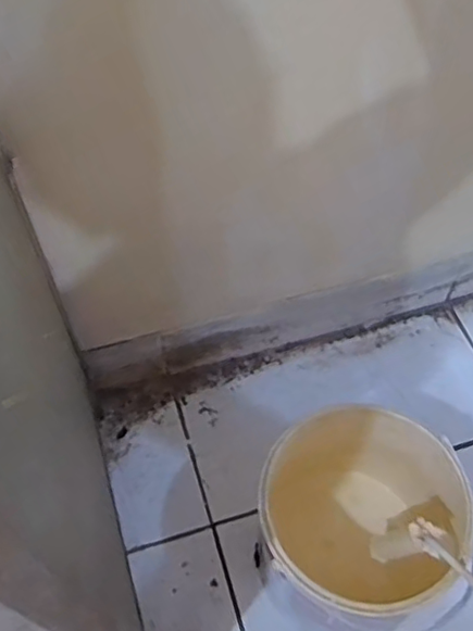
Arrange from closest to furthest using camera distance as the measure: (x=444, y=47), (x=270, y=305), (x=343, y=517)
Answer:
1. (x=444, y=47)
2. (x=343, y=517)
3. (x=270, y=305)

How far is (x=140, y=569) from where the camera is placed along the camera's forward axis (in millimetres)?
702

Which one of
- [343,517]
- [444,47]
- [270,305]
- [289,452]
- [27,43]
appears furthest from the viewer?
[270,305]

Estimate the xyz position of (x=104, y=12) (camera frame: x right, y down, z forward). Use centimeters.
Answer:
(-8.6, -19.8, 41.5)

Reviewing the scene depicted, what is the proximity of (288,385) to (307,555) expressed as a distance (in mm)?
228

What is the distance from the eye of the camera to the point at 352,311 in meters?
0.858

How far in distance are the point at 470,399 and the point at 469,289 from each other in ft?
0.577

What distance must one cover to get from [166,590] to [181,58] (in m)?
0.537

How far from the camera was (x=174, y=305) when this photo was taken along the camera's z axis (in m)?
0.710

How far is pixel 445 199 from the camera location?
712 millimetres

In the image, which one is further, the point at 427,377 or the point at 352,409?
the point at 427,377

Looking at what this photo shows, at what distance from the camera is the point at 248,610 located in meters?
0.677

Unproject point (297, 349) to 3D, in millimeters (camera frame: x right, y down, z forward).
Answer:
(83, 46, 873)

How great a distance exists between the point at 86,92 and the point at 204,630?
0.537 m

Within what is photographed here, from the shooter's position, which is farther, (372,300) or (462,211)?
(372,300)

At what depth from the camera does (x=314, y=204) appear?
643 millimetres

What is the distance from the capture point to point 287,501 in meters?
0.677

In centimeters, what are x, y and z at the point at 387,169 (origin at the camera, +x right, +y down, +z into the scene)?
(15.2, -14.7, 64.1)

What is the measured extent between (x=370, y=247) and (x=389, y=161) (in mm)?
136

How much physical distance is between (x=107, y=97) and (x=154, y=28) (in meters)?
0.065

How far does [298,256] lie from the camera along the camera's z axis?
0.709 m

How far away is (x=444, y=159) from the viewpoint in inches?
25.83

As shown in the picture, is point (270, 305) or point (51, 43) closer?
point (51, 43)
